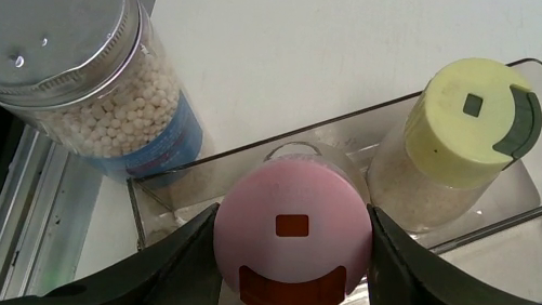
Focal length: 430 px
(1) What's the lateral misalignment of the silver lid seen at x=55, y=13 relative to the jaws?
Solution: Roughly 7 centimeters to the left for the silver lid seen at x=55, y=13.
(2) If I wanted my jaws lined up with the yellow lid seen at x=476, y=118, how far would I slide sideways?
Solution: For the yellow lid seen at x=476, y=118: 7 centimeters to the right.
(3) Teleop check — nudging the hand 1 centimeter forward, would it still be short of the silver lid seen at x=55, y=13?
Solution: Yes.
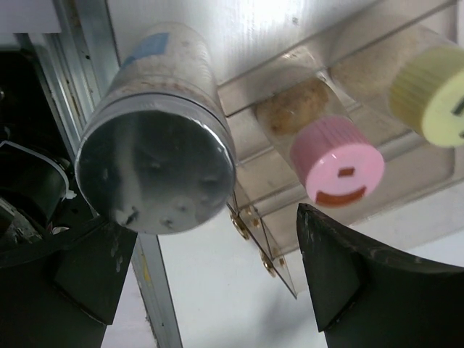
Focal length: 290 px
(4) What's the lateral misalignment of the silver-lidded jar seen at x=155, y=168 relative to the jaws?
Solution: Roughly 2 centimeters to the left for the silver-lidded jar.
